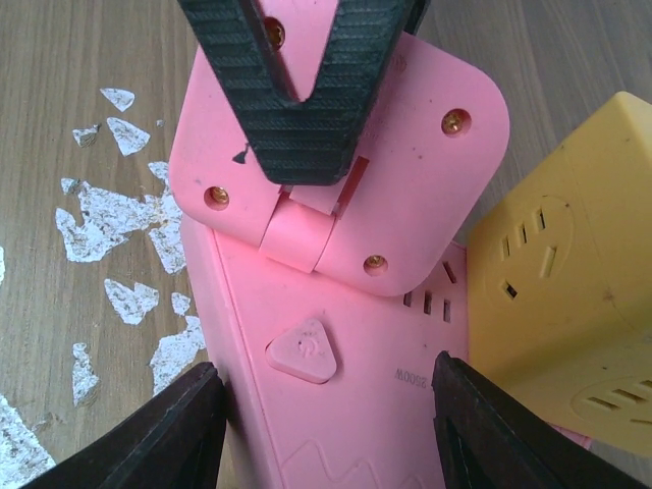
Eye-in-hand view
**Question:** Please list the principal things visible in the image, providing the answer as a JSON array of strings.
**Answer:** ["pink plastic device", "yellow slotted box", "black gripper fingers", "dark forked part", "wood-grain surface", "white flaky patches"]

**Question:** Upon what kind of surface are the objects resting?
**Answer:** A worn wood-grain surface

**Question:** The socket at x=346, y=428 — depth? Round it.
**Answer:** 8 centimeters

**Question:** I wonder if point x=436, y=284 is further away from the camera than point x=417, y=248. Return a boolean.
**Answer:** True

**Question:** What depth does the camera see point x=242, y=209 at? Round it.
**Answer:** 9 centimeters

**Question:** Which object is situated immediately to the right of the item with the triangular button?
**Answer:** A yellow slotted box

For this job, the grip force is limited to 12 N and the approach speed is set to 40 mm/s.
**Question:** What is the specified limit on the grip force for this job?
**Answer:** The grip force is limited to 12 N.

